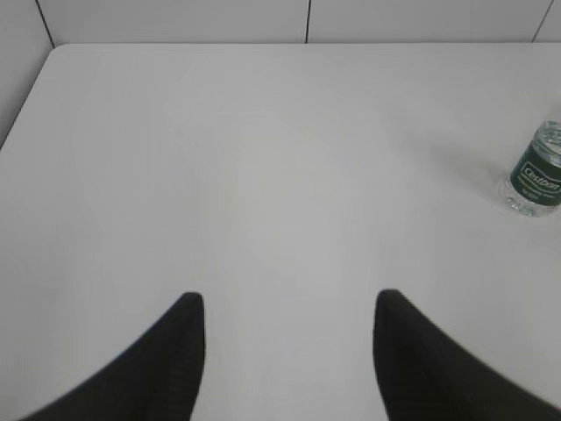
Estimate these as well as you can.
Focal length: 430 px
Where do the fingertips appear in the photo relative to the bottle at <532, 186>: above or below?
In the photo, the fingertips are below the bottle at <532, 186>.
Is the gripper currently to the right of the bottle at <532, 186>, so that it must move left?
no
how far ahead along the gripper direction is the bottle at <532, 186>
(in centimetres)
Around 30.7 cm to go.
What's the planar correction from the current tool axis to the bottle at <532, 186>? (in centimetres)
Go 24.4 cm to the right and 6.9 cm down.
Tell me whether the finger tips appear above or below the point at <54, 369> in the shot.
The finger tips appear above the point at <54, 369> in the shot.
